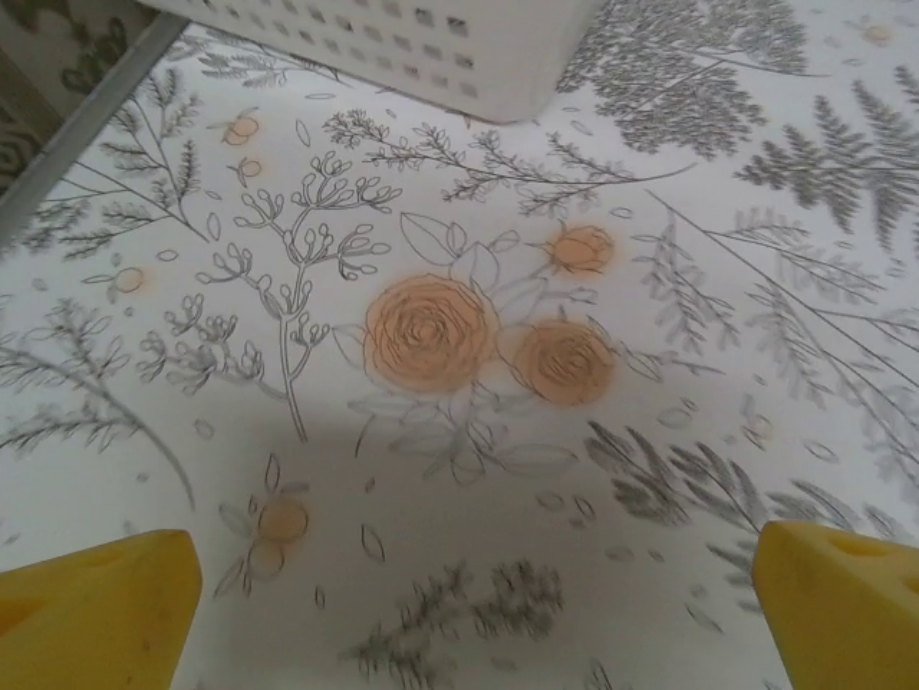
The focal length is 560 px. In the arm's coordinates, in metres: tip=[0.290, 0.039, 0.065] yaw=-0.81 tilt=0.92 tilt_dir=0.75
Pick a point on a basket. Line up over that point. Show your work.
Basket: pixel (483, 58)
Where the gripper would land: (472, 577)
Gap right in the image ≈ 0.004 m
Gap up in the image ≈ 0.141 m
Image right, in the arm's axes = (cos(yaw), sin(yaw)) = (cos(-0.81), sin(-0.81)) = (0.689, -0.724)
Image up, in the arm's axes = (-sin(yaw), cos(yaw)) = (0.724, 0.689)
Move = gap right × image right + gap up × image up = 0.004 × (0.689, -0.724) + 0.141 × (0.724, 0.689) = (0.105, 0.094) m
Target = tip + move = (0.290, 0.039) + (0.105, 0.094) = (0.395, 0.133) m
Distance to move = √(0.105² + 0.094²) = 0.141 m
Already lined up (within 0.02 m)? 0.141 ≥ 0.02, so no
